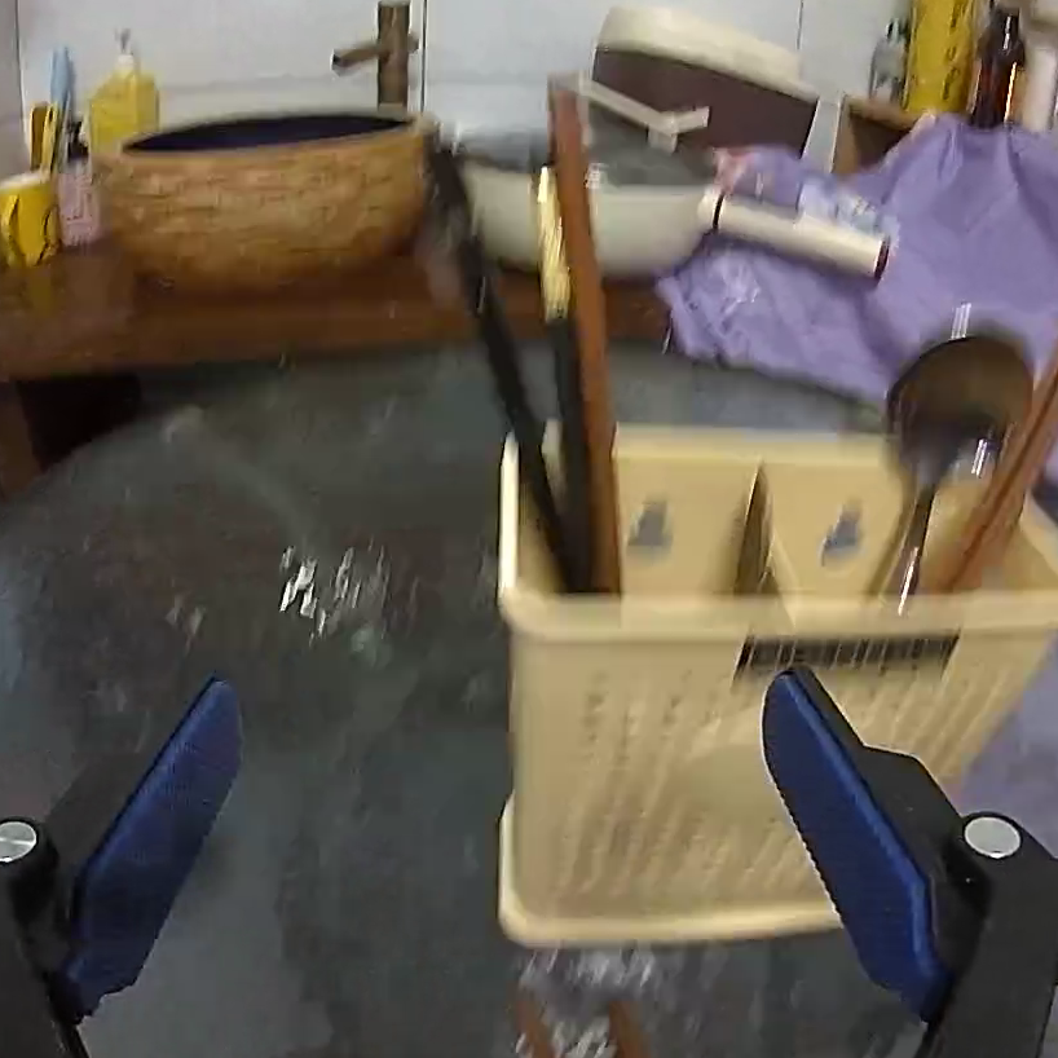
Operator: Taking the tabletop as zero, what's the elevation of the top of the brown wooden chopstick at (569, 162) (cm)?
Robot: 24.3 cm.
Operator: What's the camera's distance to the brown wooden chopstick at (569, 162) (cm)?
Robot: 17.6 cm.
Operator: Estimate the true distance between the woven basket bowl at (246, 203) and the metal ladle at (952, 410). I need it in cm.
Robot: 64.3 cm.
